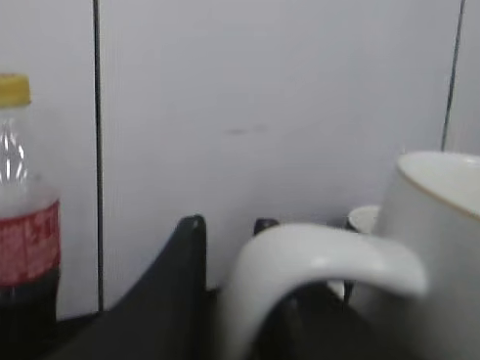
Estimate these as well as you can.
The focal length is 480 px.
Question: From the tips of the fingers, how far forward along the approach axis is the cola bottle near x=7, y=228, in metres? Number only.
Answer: 0.181

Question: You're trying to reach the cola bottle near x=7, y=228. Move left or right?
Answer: left

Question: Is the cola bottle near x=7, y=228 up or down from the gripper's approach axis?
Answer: down

